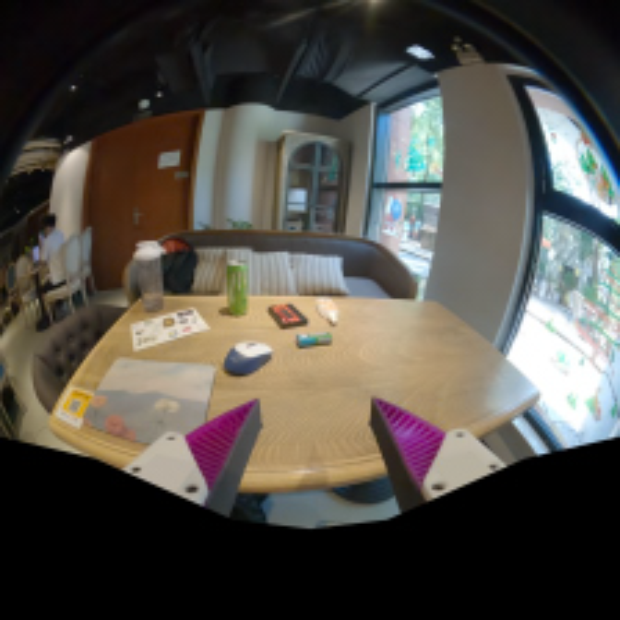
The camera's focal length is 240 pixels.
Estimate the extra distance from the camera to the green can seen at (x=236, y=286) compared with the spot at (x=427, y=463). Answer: 0.56 meters
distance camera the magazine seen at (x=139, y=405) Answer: 0.32 meters
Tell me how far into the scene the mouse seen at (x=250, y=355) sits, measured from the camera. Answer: 0.46 meters
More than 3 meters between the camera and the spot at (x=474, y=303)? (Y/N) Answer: N
